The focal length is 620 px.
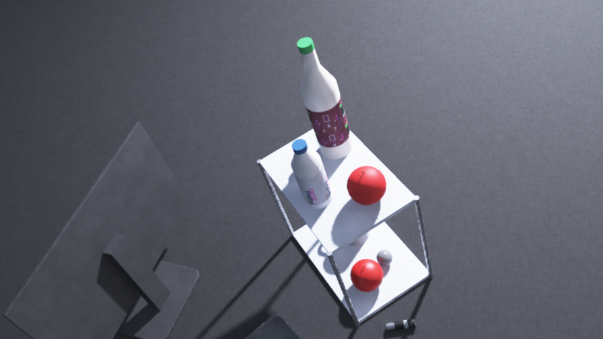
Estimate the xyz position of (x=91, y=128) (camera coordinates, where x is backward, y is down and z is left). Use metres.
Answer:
(-2.199, -0.146, 0.739)

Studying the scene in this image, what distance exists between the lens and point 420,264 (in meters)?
1.51

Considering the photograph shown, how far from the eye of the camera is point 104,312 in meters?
1.46

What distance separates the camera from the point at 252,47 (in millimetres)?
2270

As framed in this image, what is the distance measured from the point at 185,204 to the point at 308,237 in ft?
1.15

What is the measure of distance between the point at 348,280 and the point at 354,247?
96 mm

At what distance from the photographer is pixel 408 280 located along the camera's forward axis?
1488mm

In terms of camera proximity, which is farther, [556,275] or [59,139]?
[59,139]

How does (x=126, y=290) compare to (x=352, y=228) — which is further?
(x=126, y=290)

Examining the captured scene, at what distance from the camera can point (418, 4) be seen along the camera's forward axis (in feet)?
7.18

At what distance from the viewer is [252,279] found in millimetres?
1615

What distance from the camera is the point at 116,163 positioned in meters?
1.43

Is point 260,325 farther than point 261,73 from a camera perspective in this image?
No

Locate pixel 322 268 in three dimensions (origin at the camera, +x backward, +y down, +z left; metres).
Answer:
(-1.570, 0.250, -0.052)

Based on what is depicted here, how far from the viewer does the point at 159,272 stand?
1694mm

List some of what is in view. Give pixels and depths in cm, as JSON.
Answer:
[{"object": "ball", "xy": [384, 257], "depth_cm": 150.2}, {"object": "monitor", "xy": [112, 257], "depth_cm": 142.4}, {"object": "battery", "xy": [400, 325], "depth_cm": 141.2}, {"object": "bottle", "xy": [324, 105], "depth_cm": 126.8}]

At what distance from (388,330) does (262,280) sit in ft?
1.19

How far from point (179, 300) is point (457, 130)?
0.90 m
